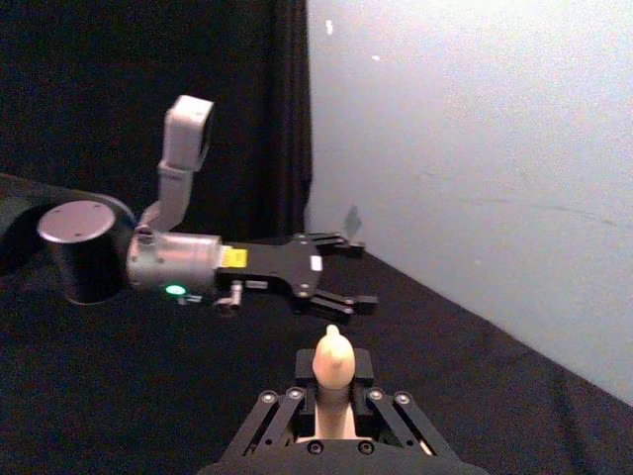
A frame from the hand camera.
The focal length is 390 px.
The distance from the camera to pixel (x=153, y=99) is 0.86 metres.
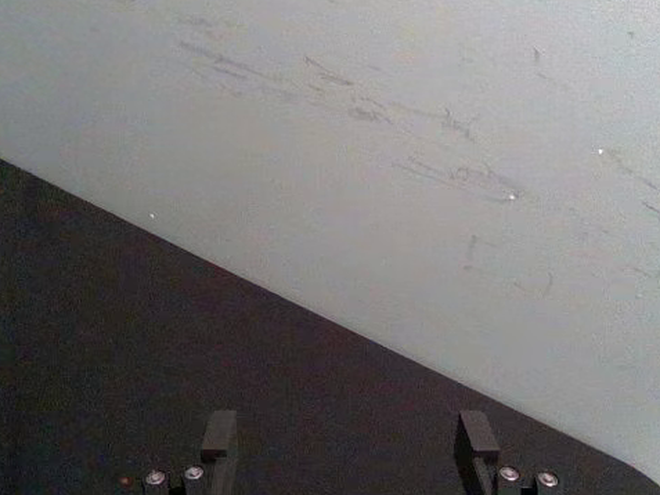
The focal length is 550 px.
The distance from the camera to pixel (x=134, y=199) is 0.47 metres.
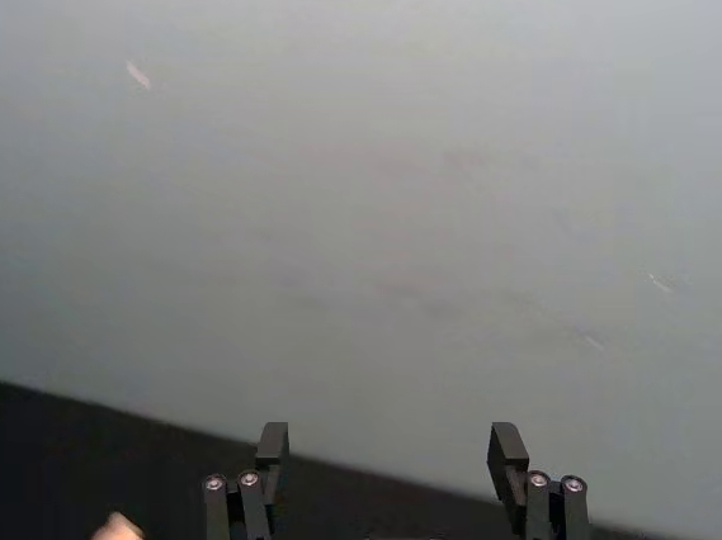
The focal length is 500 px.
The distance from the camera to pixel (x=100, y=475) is 0.45 metres.
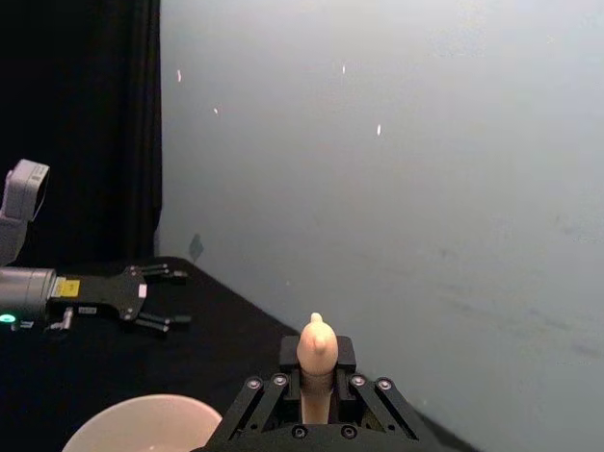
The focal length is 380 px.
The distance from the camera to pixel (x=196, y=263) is 0.92 metres.
